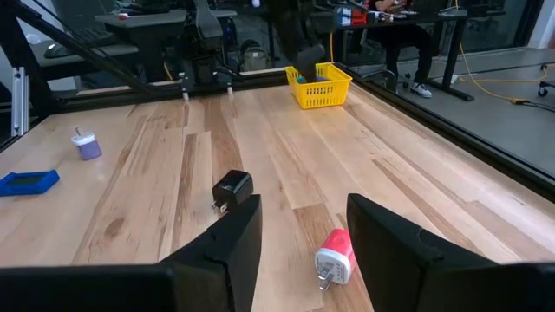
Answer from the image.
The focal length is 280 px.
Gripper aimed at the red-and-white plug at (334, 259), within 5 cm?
no
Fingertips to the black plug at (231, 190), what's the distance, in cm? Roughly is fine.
My estimate: 21 cm.
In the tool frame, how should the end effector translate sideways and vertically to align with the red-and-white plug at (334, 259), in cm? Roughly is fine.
Move 3 cm right and 10 cm down.
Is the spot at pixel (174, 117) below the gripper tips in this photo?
No.
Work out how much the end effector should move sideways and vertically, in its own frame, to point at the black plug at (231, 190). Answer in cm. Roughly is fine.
Move 7 cm left and 9 cm down.
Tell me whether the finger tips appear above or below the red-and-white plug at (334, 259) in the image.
In the image, the finger tips are above the red-and-white plug at (334, 259).
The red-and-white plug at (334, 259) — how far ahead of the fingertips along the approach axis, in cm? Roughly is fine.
Roughly 8 cm.
